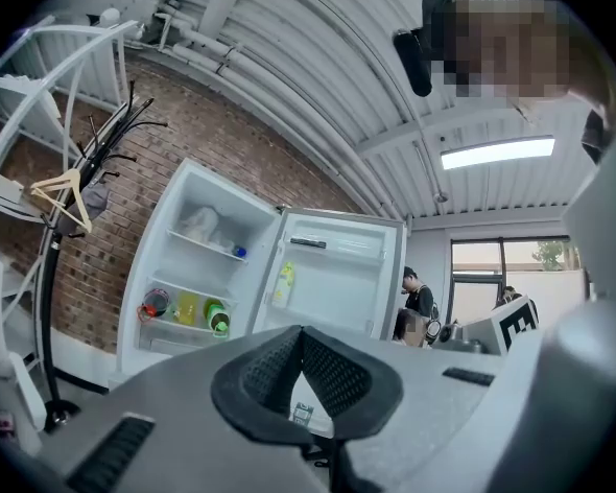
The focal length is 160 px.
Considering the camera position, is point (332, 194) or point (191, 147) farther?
point (332, 194)

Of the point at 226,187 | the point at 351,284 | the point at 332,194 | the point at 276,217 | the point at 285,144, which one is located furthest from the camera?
the point at 332,194

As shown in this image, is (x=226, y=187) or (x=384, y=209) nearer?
(x=226, y=187)

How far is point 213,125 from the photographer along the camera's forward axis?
99.2 centimetres

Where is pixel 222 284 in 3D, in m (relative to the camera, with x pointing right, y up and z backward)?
(-0.545, -0.244, -0.919)

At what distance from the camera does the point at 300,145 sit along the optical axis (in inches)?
60.95

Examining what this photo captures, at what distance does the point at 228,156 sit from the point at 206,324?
47.71 inches

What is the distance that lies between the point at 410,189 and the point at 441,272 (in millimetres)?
1558

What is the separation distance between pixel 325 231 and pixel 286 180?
1091mm

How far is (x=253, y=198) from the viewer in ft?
2.12

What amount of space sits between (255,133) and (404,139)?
148.9cm

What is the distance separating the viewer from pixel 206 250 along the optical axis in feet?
2.86

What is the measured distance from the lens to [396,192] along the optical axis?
233.1 cm

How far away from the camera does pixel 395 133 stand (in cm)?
136.2

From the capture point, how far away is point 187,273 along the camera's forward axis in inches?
30.81

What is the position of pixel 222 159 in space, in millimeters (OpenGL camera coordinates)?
(-664, 695, -1065)

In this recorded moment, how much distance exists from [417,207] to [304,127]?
2.38 metres

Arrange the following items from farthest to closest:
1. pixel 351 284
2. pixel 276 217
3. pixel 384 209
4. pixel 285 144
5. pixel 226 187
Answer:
pixel 384 209 → pixel 285 144 → pixel 276 217 → pixel 226 187 → pixel 351 284

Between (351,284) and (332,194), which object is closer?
(351,284)

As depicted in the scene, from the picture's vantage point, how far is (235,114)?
43.70 inches

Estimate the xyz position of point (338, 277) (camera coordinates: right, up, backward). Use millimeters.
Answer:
(104, -104, -521)

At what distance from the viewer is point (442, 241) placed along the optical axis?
2474 millimetres

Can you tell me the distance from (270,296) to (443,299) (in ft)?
10.04
